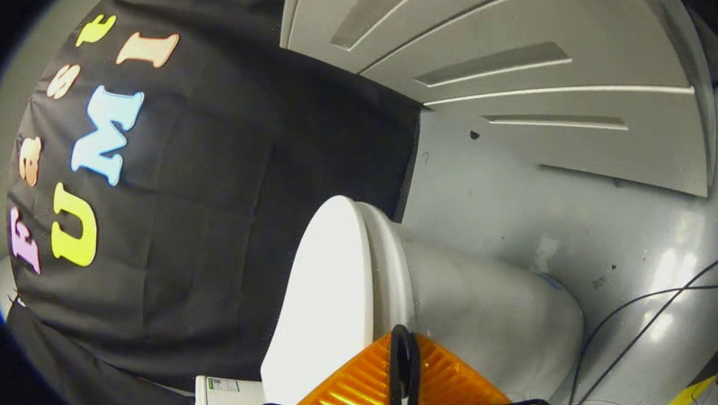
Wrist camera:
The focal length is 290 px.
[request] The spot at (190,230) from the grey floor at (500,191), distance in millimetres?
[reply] 1017 millimetres
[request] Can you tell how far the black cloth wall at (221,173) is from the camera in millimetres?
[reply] 957 millimetres
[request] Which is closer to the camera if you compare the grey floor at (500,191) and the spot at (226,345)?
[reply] the grey floor at (500,191)
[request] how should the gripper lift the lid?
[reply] get under its front edge and raise it slowly so it pivots on its hinge without slamming.
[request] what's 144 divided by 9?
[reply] 16
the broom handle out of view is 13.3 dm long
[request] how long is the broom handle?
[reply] 13.3 dm
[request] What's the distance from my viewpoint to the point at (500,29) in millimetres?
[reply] 163 millimetres
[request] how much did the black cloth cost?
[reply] can't tell from the photo
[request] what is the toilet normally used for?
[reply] it's for people to relieve themselves and flush the waste away.
